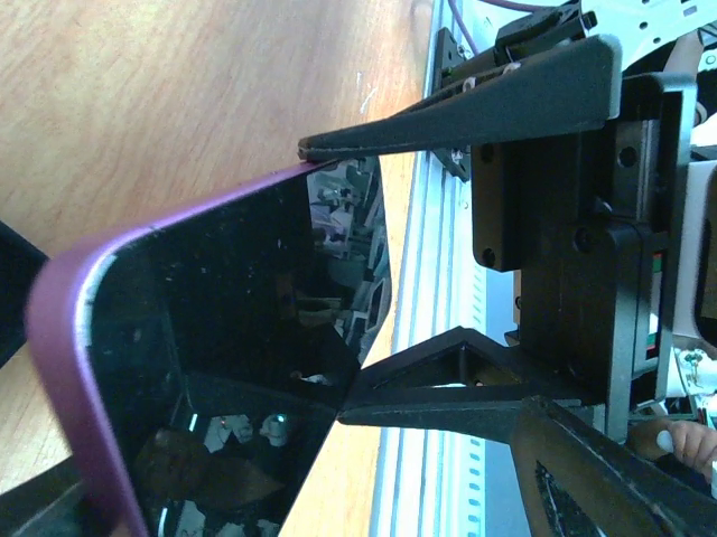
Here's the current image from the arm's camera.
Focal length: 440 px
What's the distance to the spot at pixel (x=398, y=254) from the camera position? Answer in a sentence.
From the lens, the spot at pixel (x=398, y=254) is about 343 mm away.
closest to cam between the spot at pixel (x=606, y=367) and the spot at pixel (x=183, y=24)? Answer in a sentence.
Between the spot at pixel (x=606, y=367) and the spot at pixel (x=183, y=24), the one more in the foreground is the spot at pixel (x=606, y=367).
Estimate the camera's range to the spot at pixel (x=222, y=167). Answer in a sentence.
In this image, the depth of the spot at pixel (x=222, y=167) is roughly 227 mm.
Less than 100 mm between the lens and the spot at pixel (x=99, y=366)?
yes
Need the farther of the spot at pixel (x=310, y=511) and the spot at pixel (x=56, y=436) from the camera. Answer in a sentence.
Of the spot at pixel (x=310, y=511) and the spot at pixel (x=56, y=436), the more distant from the viewpoint is the spot at pixel (x=310, y=511).
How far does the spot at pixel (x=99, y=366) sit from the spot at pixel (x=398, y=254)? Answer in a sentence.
Between the spot at pixel (x=398, y=254) and the spot at pixel (x=99, y=366), the distance is 296 mm.
